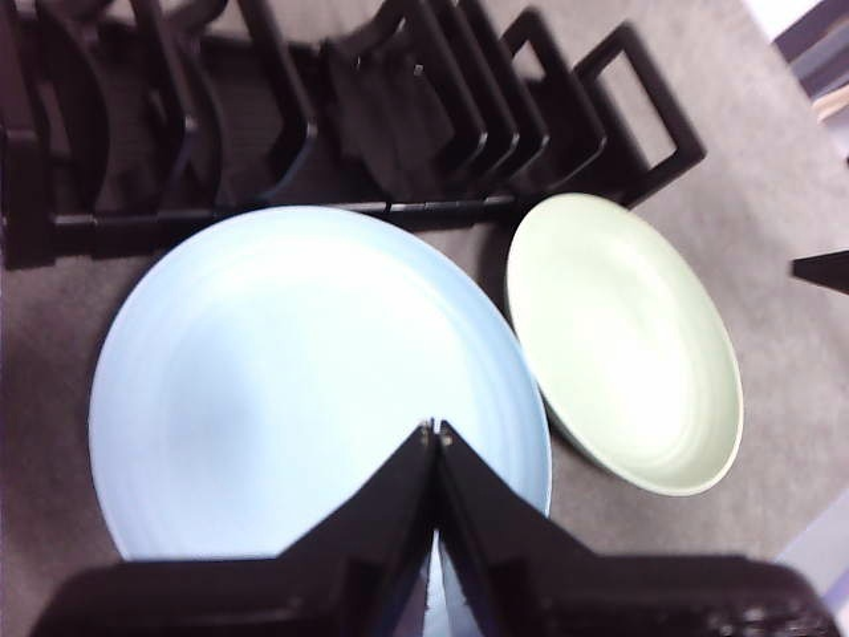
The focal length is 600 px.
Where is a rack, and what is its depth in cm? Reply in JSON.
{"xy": [346, 120], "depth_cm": 33.1}
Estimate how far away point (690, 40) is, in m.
0.706
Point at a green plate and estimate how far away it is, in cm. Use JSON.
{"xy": [624, 339], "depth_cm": 40.8}
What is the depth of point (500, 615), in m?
0.067
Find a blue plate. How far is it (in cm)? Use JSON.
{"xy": [307, 385], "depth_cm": 27.3}
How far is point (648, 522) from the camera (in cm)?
35.0
